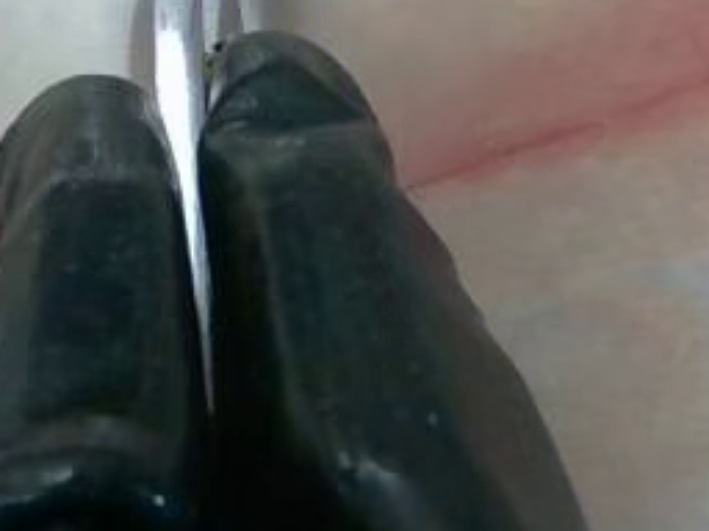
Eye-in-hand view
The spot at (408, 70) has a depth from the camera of 12.3 centimeters.
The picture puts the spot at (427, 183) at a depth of 11.8 centimeters.
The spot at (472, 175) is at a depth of 11.9 centimeters.
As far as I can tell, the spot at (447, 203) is 11.8 centimeters from the camera.
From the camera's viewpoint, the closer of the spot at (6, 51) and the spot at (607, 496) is the spot at (607, 496).
